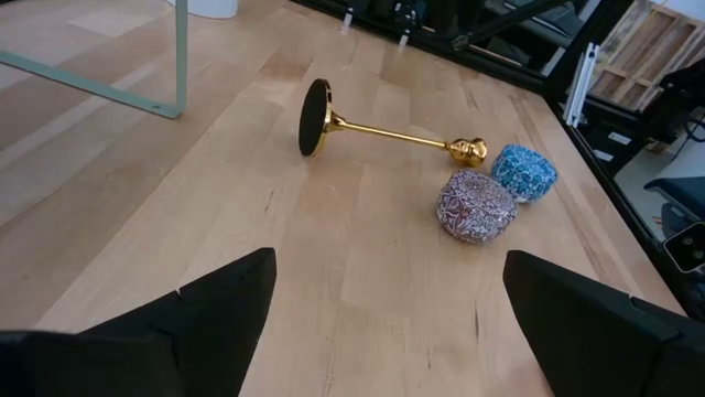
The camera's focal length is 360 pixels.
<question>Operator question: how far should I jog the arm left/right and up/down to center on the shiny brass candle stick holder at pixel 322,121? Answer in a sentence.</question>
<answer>You point straight at the shiny brass candle stick holder after moving 0.039 m left and 0.017 m up.</answer>
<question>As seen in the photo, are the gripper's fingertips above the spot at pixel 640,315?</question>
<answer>Yes.</answer>
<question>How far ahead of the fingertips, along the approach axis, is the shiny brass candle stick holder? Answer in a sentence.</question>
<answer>The along-axis distance from the fingertips to the shiny brass candle stick holder works out to 0.204 m.</answer>
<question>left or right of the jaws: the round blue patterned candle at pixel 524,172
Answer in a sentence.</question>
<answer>Aligning the TCP with the round blue patterned candle at pixel 524,172 requires a shift to the right.</answer>
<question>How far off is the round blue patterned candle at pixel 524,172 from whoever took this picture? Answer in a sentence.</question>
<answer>The z-distance from the camera to the round blue patterned candle at pixel 524,172 is 0.366 m.</answer>
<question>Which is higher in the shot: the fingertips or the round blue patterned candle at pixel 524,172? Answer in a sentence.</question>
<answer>The round blue patterned candle at pixel 524,172 is higher in the shot.</answer>
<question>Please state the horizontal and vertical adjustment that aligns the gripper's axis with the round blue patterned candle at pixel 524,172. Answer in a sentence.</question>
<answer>To center the round blue patterned candle at pixel 524,172 on the tool axis, the gripper moves 0.163 m right and 0.041 m down.</answer>
